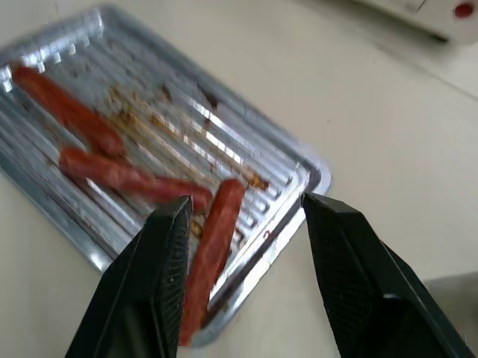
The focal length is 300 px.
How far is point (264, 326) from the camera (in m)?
0.166
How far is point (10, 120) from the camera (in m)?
0.194
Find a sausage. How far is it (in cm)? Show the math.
Location: (213, 250)
Endpoints: (193, 257), (223, 267)
Apparent span = √((223 - 193)² + (267 - 257)²) = 32 px
True span ≈ 1.8 cm
Depth = focal length × true span / apparent span = 300 × 1.8 / 32 = 16.9 cm
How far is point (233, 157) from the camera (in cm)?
20.4
